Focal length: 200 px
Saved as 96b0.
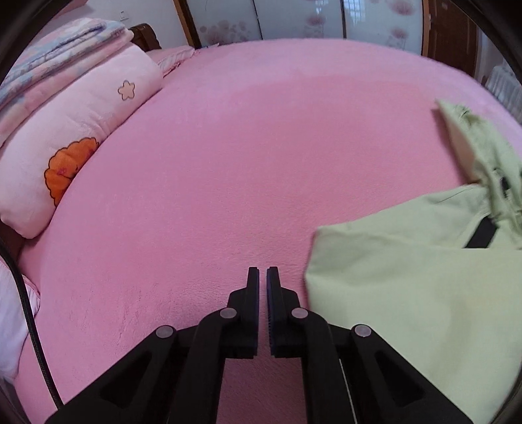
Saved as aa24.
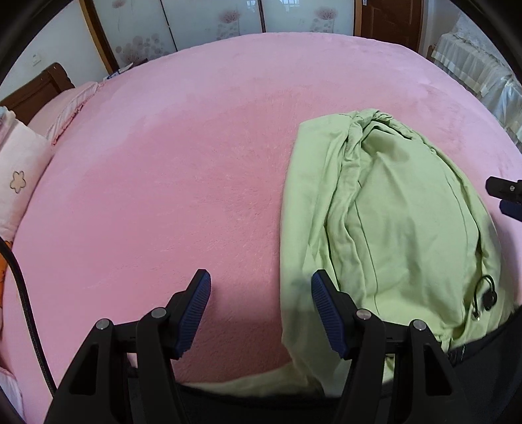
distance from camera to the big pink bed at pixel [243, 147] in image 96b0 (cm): 24.3
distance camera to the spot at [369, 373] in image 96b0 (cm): 4.0
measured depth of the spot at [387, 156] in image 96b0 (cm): 20.7
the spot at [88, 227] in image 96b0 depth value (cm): 20.7
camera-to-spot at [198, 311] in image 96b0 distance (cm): 13.4
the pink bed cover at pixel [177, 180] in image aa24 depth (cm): 18.2
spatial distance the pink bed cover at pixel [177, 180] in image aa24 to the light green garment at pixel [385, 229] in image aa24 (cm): 18.2
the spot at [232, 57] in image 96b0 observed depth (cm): 63.4
